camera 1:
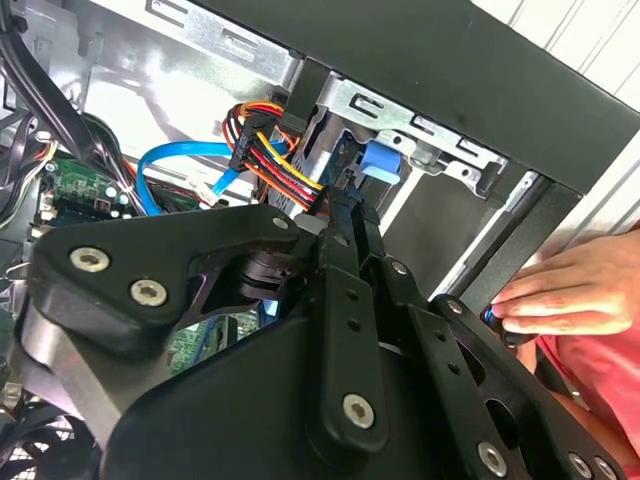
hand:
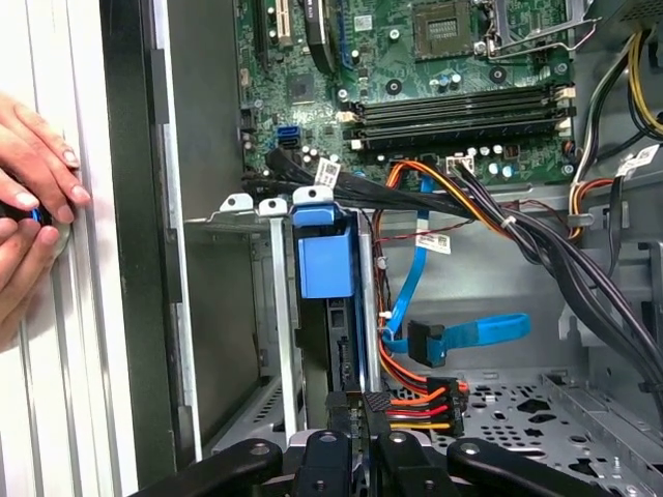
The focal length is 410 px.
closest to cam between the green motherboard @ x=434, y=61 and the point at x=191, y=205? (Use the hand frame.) The point at x=191, y=205.
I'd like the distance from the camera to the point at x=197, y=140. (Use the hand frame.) 8.8 inches.
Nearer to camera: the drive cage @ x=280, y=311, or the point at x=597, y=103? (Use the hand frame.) The drive cage @ x=280, y=311.
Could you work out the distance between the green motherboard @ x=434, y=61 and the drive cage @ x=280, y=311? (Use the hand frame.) 9.0 inches.
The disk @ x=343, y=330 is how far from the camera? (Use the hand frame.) 7.1 inches.
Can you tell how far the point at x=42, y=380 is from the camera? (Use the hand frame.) 14.8 inches.
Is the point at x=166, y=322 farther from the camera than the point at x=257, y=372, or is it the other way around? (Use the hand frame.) The point at x=257, y=372.
